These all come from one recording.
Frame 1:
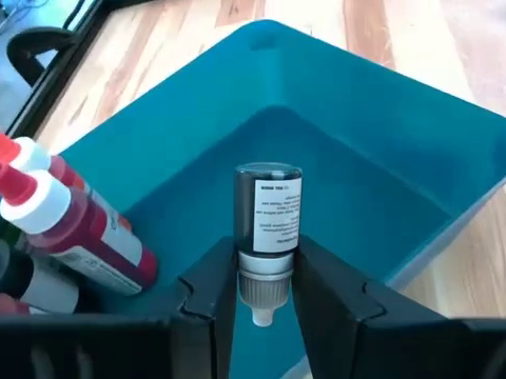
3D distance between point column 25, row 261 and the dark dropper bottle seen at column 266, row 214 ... 143 millimeters
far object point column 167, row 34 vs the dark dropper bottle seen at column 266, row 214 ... Point column 167, row 34
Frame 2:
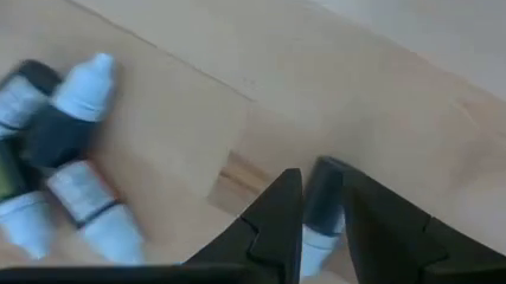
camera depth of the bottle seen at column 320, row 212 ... 136 millimeters
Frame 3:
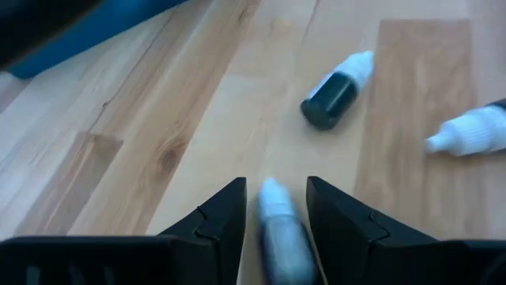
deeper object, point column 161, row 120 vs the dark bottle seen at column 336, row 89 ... Point column 161, row 120
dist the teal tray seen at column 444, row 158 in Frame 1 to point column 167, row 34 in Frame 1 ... 342 millimeters
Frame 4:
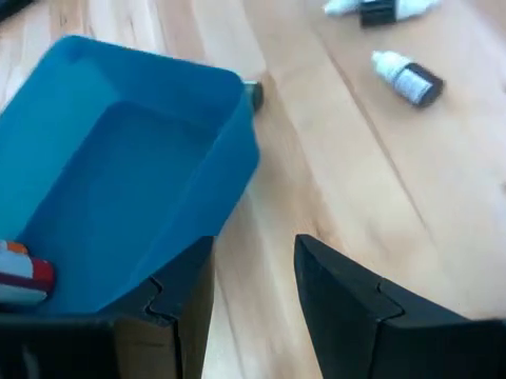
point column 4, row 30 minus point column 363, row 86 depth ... 192 millimeters
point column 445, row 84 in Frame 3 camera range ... 131 millimeters
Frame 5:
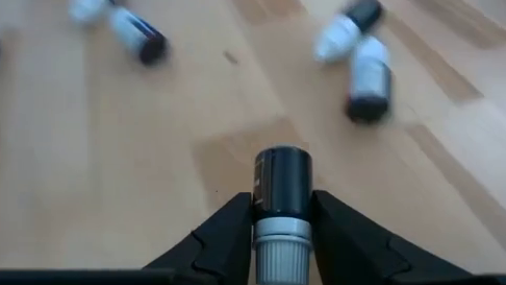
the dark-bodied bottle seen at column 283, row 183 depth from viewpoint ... 99 millimeters
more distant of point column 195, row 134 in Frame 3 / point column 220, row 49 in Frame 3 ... Point column 220, row 49 in Frame 3
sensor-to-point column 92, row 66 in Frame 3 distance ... 209 millimeters
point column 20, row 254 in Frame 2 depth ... 179 millimeters
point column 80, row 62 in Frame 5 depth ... 194 millimeters
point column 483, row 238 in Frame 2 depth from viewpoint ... 135 millimeters
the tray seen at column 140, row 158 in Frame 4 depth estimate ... 271 millimeters
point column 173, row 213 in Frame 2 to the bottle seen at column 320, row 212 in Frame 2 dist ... 61 millimeters
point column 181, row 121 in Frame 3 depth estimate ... 156 millimeters
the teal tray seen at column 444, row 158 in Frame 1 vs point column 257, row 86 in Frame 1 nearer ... The teal tray seen at column 444, row 158 in Frame 1
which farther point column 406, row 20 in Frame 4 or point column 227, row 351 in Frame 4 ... Point column 406, row 20 in Frame 4
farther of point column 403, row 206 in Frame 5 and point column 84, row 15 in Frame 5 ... Point column 84, row 15 in Frame 5
